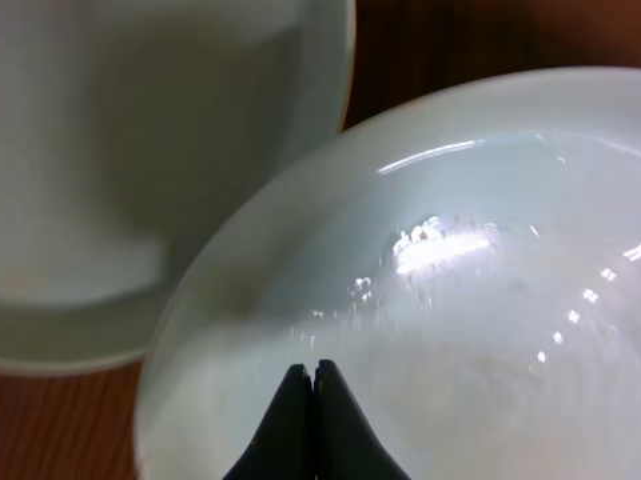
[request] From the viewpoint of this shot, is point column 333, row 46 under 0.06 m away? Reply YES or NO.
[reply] NO
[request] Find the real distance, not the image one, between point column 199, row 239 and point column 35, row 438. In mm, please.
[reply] 109 mm
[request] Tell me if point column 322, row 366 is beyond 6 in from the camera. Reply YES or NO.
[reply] NO
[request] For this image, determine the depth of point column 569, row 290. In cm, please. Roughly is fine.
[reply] 12 cm
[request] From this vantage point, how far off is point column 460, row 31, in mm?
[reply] 115 mm
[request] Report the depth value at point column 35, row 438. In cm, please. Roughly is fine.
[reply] 16 cm
